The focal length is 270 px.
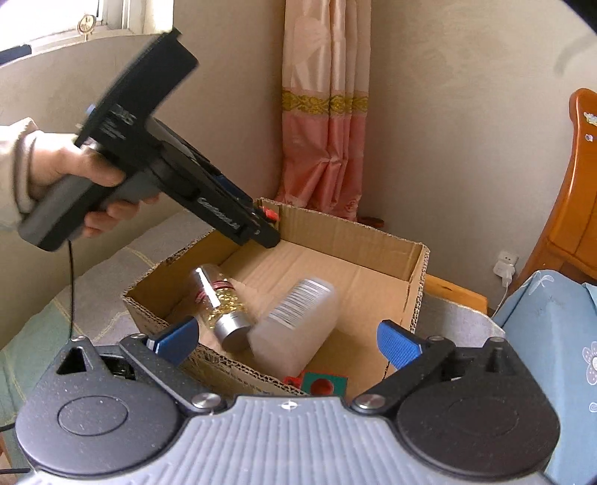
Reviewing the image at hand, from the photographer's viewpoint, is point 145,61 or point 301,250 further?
point 301,250

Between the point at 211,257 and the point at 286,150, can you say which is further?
the point at 286,150

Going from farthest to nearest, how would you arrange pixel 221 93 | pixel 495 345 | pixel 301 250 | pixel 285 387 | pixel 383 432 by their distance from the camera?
pixel 221 93 → pixel 301 250 → pixel 285 387 → pixel 495 345 → pixel 383 432

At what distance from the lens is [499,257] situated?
33.43 inches

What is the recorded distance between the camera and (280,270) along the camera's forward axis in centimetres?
36.6

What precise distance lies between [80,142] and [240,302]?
0.197 meters

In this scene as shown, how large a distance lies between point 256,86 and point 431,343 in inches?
28.43

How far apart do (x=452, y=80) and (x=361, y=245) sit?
75.8 cm

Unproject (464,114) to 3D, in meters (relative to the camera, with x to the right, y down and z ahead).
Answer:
(0.572, -0.461, 0.689)

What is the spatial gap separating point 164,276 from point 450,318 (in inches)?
13.96

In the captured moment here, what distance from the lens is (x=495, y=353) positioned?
71mm

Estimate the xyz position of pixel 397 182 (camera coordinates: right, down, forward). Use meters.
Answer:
(0.398, -0.270, 0.953)

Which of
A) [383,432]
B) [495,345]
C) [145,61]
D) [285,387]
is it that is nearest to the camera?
[383,432]

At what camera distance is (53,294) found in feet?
1.166

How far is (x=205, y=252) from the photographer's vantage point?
328 mm

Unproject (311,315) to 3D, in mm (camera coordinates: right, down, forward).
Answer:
(18, 49, 223)

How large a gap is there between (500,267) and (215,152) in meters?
1.046

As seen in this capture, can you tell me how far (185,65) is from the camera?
12.4cm

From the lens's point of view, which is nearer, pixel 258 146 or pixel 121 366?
pixel 121 366

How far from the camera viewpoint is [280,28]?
1.883ft

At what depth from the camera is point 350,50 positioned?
54.1 cm

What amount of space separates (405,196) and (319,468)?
104.9 cm

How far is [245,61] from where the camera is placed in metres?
0.545
